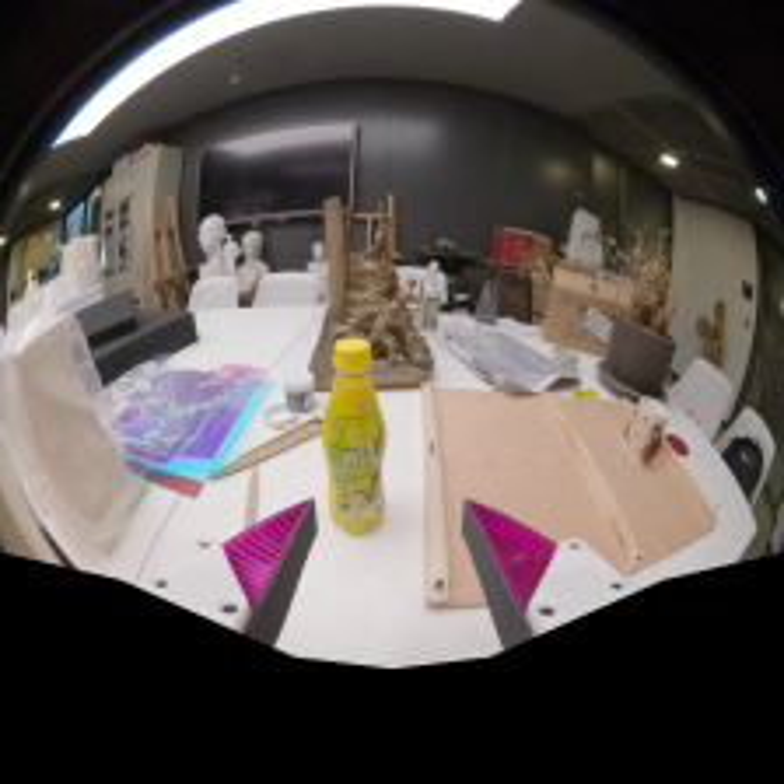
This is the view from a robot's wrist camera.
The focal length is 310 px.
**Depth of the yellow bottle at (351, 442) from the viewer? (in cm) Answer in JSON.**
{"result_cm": 26.4}

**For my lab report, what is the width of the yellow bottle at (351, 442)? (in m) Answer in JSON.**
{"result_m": 0.053}

